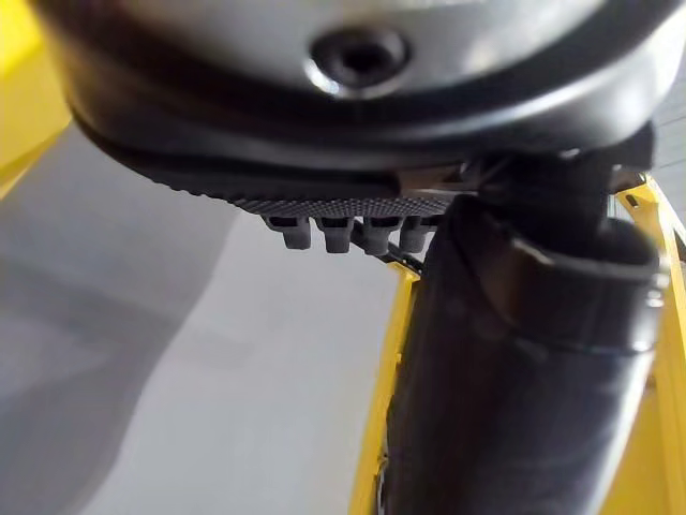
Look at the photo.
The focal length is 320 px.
<question>Distance of the point at x=433, y=283 from the lens?</question>
<answer>6.4 cm</answer>
<question>Tell me the distance between the camera and the point at x=582, y=185.</question>
<answer>4.9 cm</answer>
<question>the depth at the point at x=522, y=276?</question>
<answer>4.8 cm</answer>
